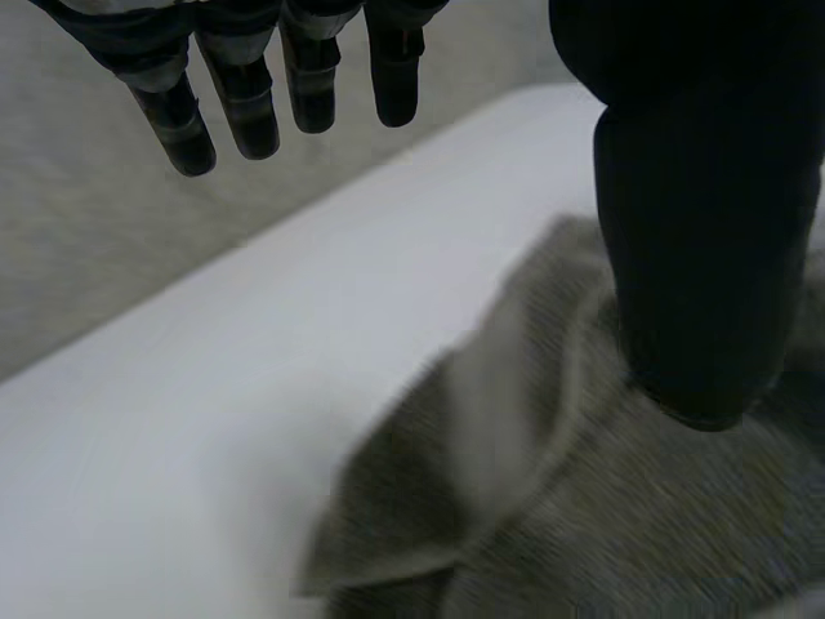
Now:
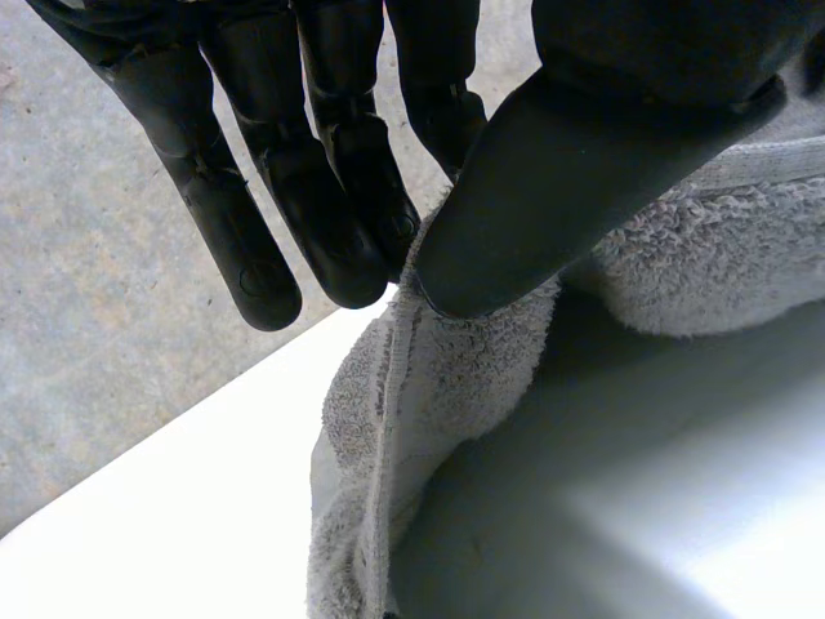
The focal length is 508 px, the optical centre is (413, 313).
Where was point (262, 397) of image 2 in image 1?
[58, 408]
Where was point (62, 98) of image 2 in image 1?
out of view
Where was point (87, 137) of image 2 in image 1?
out of view
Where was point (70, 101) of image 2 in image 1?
out of view
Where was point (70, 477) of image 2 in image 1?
out of view
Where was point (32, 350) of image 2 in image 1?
out of view
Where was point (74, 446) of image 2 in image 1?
out of view
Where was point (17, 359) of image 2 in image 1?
out of view
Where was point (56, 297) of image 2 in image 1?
out of view
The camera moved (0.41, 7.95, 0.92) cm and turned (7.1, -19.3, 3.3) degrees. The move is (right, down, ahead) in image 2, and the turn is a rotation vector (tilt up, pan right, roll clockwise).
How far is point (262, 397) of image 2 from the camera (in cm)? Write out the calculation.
Same point in image 1: (58, 408)
Lens distortion: small
With the camera's turn undone = (58, 408) rotated by (-7.1, 19.3, -3.3) degrees = (271, 469)
Parallax in y = 469 - 397 = 72 px
Pixels from centre = 469 - 313 = 156 px
Depth = (focal length * move down - pixels from centre * move ahead) / parallax = (508 * 7.95 - 156 * 0.92) / 72 = (4038.6 - 143.52) / 72 = 3895.08 / 72 = 54.1 cm
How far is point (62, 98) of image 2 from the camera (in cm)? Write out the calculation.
Same point in image 1: out of view, so can't triangulate
Estimated depth ≈ 55.2 cm
